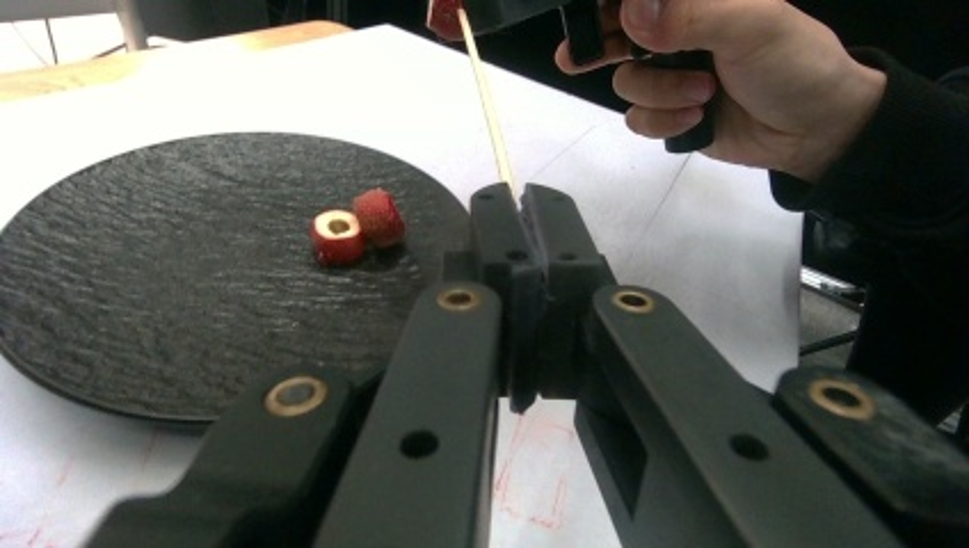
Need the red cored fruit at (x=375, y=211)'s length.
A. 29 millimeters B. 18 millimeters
A
